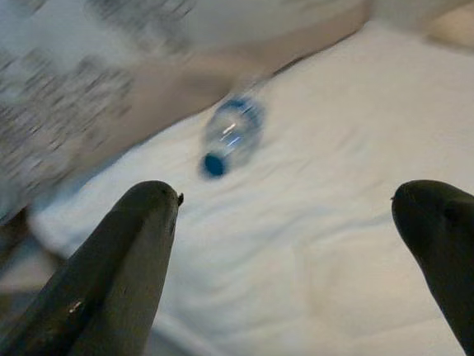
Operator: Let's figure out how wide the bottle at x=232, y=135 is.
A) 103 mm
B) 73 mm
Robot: B)
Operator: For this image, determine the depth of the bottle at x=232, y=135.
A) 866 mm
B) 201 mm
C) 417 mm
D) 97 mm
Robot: C)
